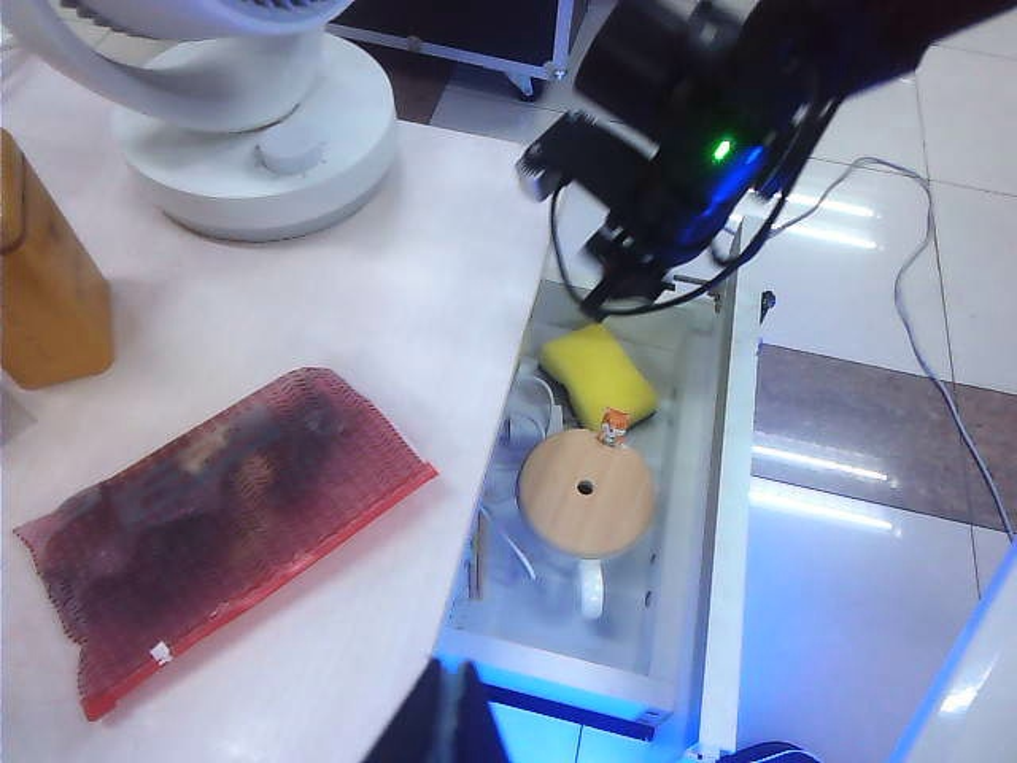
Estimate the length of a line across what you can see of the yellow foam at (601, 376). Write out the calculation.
Physical size ~ 6.4 cm
Endpoints: (571, 398), (627, 358)
Apparent size = sqrt((627 - 571)**2 + (398 - 358)**2) = 69 px
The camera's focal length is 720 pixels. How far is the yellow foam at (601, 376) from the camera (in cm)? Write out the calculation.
Distance = focal length * physical size / apparent size = 720 * 6.4 / 69 = 66.8 cm
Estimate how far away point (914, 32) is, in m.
0.30
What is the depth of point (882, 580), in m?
1.21
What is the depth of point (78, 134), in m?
0.59
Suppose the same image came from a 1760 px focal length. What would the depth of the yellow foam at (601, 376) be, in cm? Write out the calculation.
Distance = focal length * physical size / apparent size = 1760 * 6.4 / 69 = 163.2 cm
